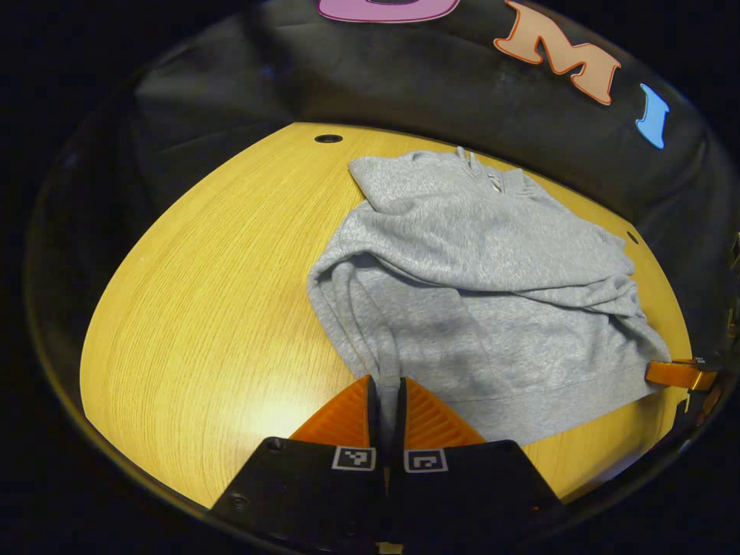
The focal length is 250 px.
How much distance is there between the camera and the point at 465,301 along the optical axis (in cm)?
17.8

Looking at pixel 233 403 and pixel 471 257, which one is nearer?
pixel 233 403

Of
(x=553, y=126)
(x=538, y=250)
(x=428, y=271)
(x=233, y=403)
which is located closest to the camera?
(x=233, y=403)

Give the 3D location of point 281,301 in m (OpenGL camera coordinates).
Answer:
(-0.068, -0.020, -0.180)

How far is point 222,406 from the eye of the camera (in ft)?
0.40

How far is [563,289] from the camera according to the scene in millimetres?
188

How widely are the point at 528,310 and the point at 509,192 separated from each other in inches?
9.20

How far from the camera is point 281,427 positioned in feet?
0.40

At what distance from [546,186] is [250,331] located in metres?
0.60

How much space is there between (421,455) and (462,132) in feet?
1.95

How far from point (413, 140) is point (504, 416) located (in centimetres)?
53.3

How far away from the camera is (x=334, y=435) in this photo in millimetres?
79

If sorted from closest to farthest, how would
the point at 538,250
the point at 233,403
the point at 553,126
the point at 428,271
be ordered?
the point at 233,403
the point at 428,271
the point at 538,250
the point at 553,126

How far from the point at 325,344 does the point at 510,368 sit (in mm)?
131

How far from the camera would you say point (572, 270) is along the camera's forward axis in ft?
0.66

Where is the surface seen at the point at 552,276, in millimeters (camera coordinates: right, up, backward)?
(173, 2, -188)

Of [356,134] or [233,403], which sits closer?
[233,403]

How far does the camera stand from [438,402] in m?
0.10

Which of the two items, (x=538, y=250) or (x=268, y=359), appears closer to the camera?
(x=268, y=359)

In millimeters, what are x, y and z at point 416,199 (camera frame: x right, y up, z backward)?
(41, 80, -207)

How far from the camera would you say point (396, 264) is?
0.591ft

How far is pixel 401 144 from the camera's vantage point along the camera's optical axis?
1.351 ft

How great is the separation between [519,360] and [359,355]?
11.5 cm
